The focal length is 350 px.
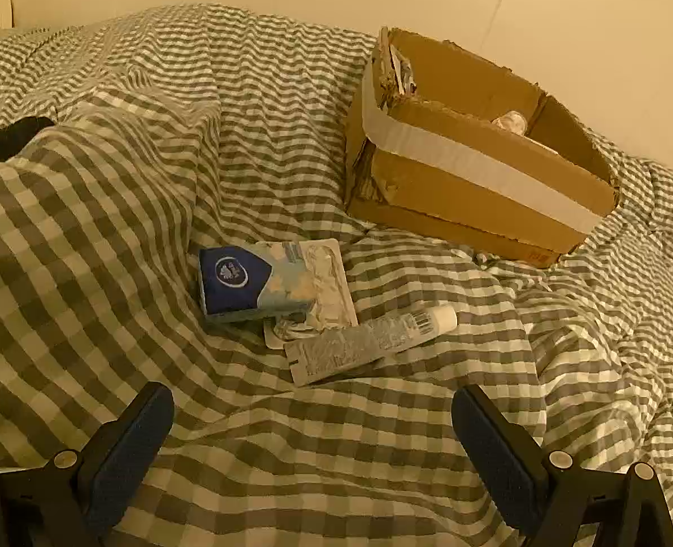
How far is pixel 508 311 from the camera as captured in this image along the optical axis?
241mm

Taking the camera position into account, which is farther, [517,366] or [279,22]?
[279,22]

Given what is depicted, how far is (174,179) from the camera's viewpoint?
0.719 feet

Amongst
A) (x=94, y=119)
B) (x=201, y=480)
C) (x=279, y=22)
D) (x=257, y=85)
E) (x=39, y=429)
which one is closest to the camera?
(x=39, y=429)

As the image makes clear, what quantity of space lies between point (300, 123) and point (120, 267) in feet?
1.017

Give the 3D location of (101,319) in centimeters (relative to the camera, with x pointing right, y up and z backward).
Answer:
(-9.7, -1.9, -12.0)

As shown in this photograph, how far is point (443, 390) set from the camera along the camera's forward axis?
192 millimetres

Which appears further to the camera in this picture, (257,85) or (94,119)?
(257,85)

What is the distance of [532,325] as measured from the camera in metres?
0.242

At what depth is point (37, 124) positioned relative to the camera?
267 mm

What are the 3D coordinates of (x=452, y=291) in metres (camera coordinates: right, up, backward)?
(0.087, -0.013, -0.251)

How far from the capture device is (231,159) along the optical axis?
342 millimetres

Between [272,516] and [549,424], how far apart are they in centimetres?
18.8

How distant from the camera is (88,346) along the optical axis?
0.110 metres

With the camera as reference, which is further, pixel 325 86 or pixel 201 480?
pixel 325 86

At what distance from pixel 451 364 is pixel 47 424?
0.691 ft

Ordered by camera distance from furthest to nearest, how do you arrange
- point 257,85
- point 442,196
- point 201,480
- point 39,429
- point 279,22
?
point 279,22 > point 257,85 > point 442,196 > point 201,480 > point 39,429

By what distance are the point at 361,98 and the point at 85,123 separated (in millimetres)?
256

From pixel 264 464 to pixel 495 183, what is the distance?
268mm

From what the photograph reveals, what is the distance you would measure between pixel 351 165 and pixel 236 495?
263mm

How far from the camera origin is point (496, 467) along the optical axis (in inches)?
2.98

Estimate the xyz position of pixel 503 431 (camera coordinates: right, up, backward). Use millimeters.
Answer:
(46, -42, -79)

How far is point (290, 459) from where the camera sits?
13.3 centimetres
